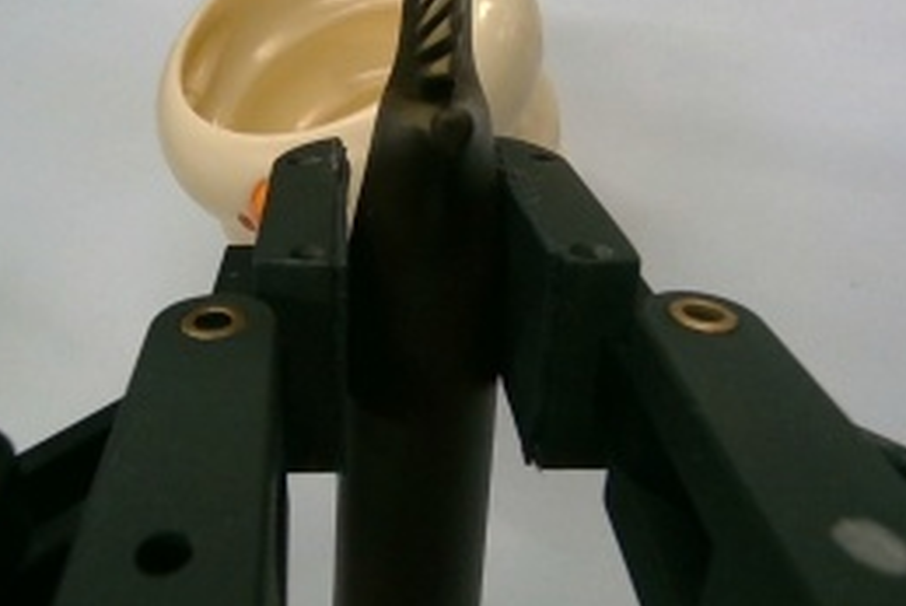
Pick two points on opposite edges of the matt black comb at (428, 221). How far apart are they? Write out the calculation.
Actual span ≈ 1.6 cm
Edges: (360, 218), (496, 224)
Span in the image = √((496 − 360)² + (224 − 218)²) = 136 px
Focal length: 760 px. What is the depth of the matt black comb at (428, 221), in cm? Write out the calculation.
Distance from the camera = focal length × actual span ÷ span in the image = 760 × 1.6 ÷ 136 = 8.9 cm
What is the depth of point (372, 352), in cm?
9.0
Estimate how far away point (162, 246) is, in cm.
30.5
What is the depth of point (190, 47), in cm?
20.9
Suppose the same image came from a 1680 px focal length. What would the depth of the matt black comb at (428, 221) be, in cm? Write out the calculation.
Distance from the camera = focal length × actual span ÷ span in the image = 1680 × 1.6 ÷ 136 = 19.8 cm
